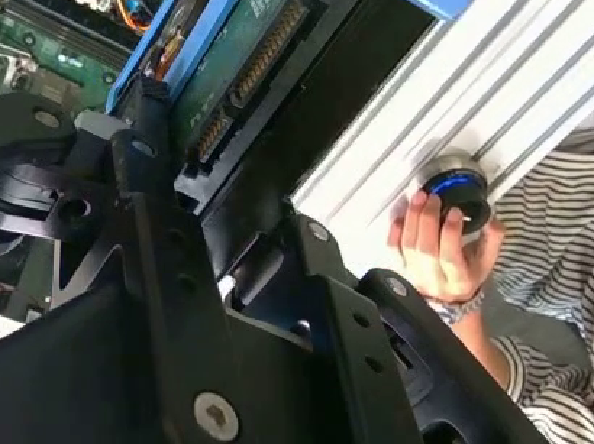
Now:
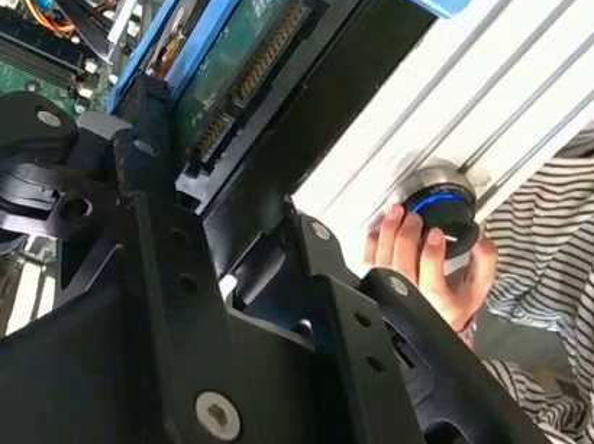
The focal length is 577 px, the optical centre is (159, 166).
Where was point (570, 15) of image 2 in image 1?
[570, 23]
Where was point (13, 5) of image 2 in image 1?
[103, 8]
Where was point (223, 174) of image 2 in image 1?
moved
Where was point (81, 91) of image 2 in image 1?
hidden
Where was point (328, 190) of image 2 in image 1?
[357, 174]
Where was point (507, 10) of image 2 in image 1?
[516, 19]
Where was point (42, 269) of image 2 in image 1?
hidden
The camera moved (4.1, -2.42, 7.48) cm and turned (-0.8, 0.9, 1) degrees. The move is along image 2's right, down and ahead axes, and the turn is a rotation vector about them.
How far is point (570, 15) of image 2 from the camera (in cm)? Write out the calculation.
In image 1: (570, 23)
Lens distortion: too large to triangulate
Depth ~ 41.2 cm
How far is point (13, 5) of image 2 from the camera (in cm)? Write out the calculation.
In image 1: (103, 8)
Lens distortion: small
With the camera's turn undone = (103, 8) rotated by (0.8, -0.9, -1) degrees = (91, 0)
Disparity in x = 91 - 13 = 78 px
Pixels from centre = 91 - 159 = -68 px
Depth = (focal length * move right - pixels from centre * move ahead) / disparity = (577 * 4.1 - (-68) * 7.48) / 78 = (2365.7 - (-508.64)) / 78 = 2874.34 / 78 = 36.9 cm
